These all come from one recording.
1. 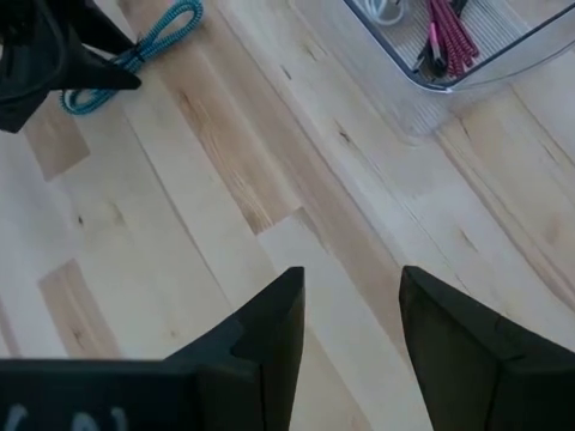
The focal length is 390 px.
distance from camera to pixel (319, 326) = 28.2 cm
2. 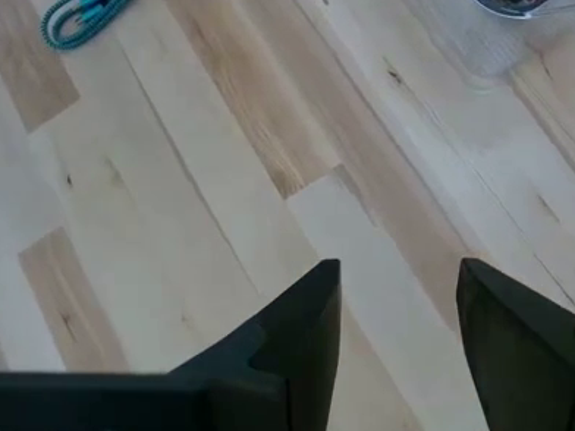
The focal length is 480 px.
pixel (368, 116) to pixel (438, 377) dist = 16.2 cm
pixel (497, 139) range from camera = 27.3 cm
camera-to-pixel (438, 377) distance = 26.3 cm
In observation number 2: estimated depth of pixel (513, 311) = 7.4 cm
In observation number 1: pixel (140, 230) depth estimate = 32.8 cm
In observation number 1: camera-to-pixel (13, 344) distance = 32.9 cm
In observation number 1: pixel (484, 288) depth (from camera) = 26.4 cm
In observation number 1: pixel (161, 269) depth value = 31.6 cm
